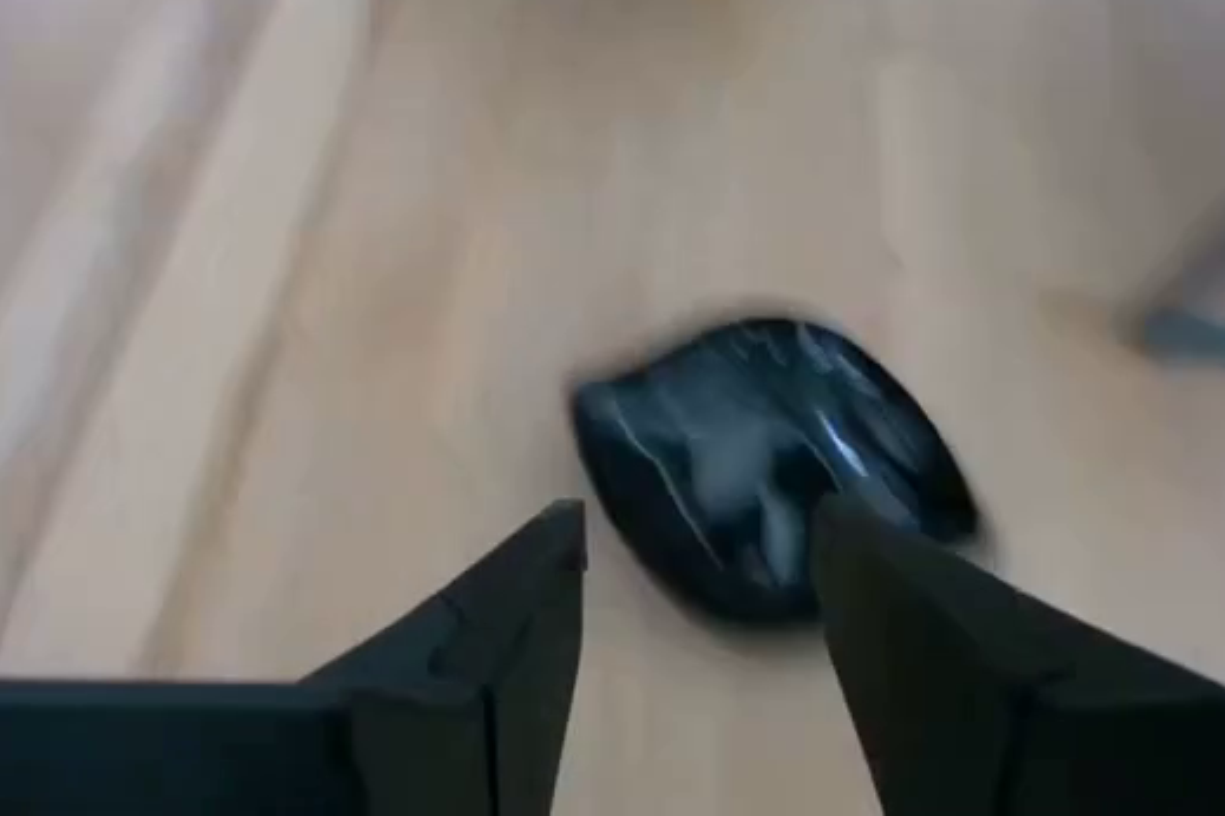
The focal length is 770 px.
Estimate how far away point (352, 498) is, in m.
0.214
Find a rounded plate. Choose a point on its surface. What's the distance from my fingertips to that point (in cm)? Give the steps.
Where the fingertips would meet: pixel (695, 527), depth ~ 10.9 cm
Rounded plate: pixel (770, 461), depth ~ 19.2 cm
Ahead = object depth - fingertip depth = 19.2 - 10.9 = 8.3 cm
Right of the fingertips ~ 2.7 cm
Down from the fingertips ~ -0.2 cm
Straight-line distance = sqrt(ahead**2 + right**2 + down**2) = sqrt(8.3**2 + 2.7**2 + (-0.2)**2) = 8.7 cm
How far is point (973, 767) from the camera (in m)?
0.066
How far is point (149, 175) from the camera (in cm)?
26.0
